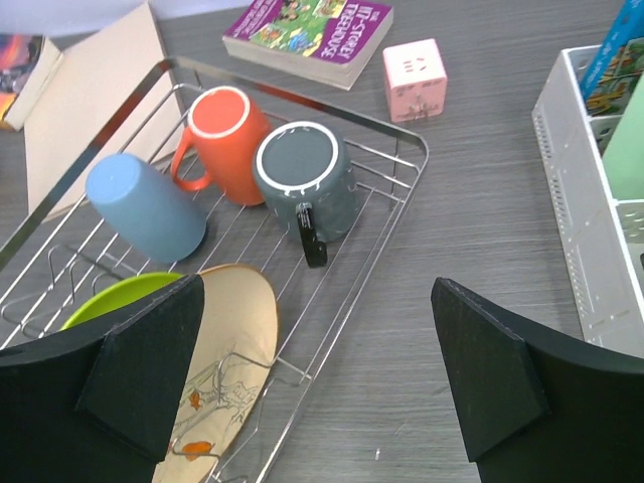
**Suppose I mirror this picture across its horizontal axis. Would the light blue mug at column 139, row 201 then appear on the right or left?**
left

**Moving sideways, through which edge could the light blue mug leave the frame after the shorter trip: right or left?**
left

